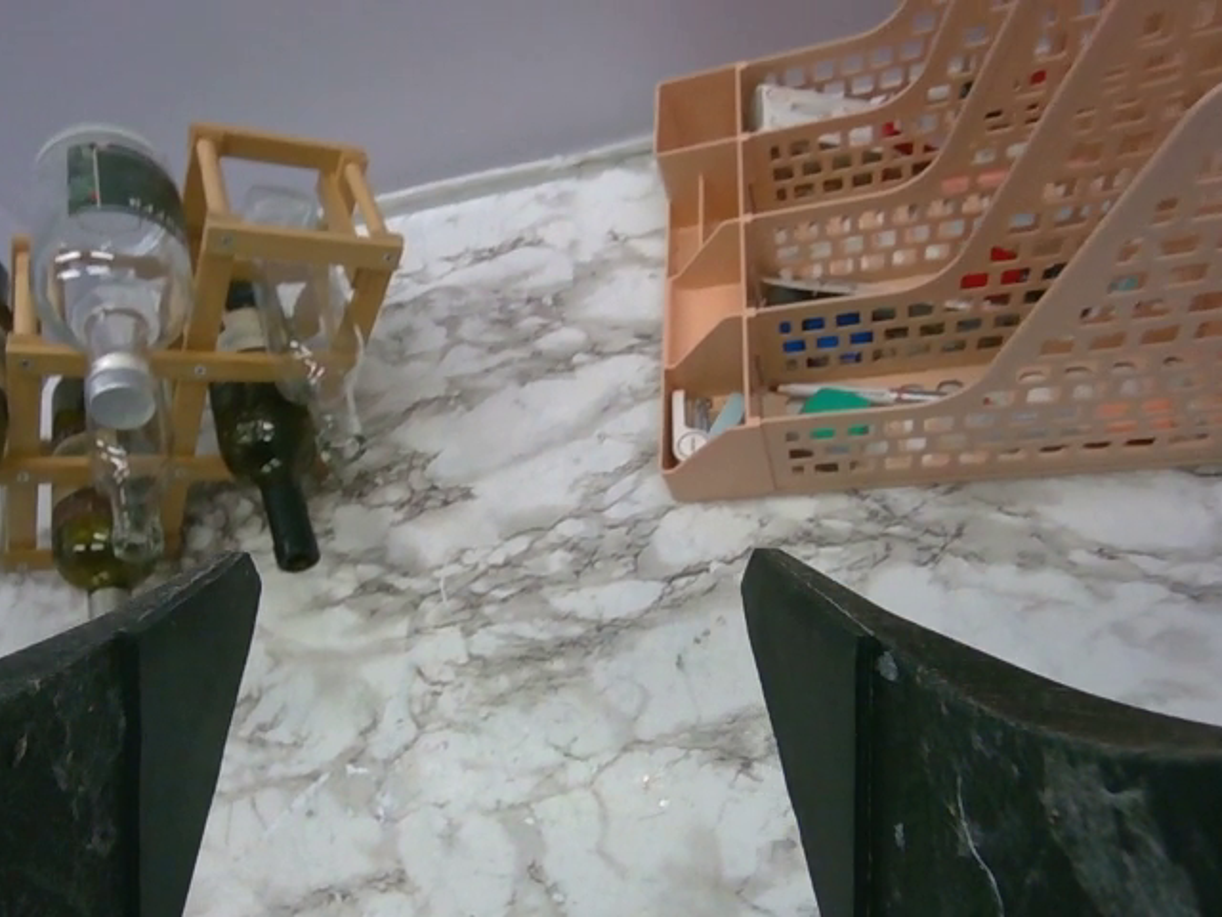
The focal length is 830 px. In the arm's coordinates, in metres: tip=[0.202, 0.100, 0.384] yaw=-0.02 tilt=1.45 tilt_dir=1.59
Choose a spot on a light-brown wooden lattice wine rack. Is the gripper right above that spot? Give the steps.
Light-brown wooden lattice wine rack: at (350, 243)
Where the gripper would land: (770, 847)
Gap right in the image ≈ -0.187 m
Gap up in the image ≈ 0.344 m
Image right, in the arm's axes = (cos(yaw), sin(yaw)) = (cos(-0.02), sin(-0.02)) = (1.000, -0.020)
Image up, in the arm's axes = (-sin(yaw), cos(yaw)) = (0.020, 1.000)
Move = gap right * image right + gap up * image up = -0.187 * (1.000, -0.020) + 0.344 * (0.020, 1.000) = (-0.180, 0.348) m
Goal = tip + move = (0.202, 0.100) + (-0.180, 0.348) = (0.022, 0.448) m
Distance to move = sqrt((-0.180)^2 + 0.348^2) = 0.392 m
Lined up (within 0.02 m)? 0.392 >= 0.02, so no
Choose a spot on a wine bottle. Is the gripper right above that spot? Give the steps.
Wine bottle: at (107, 239)
Where the gripper would land: (770, 847)
Gap right in the image ≈ -0.297 m
Gap up in the image ≈ 0.309 m
Image right, in the arm's axes = (cos(yaw), sin(yaw)) = (cos(-0.02), sin(-0.02)) = (1.000, -0.020)
Image up, in the arm's axes = (-sin(yaw), cos(yaw)) = (0.020, 1.000)
Move = gap right * image right + gap up * image up = -0.297 * (1.000, -0.020) + 0.309 * (0.020, 1.000) = (-0.291, 0.315) m
Goal = tip + move = (0.202, 0.100) + (-0.291, 0.315) = (-0.089, 0.415) m
Distance to move = sqrt((-0.291)^2 + 0.315^2) = 0.429 m
Lined up (within 0.02 m)? 0.429 >= 0.02, so no
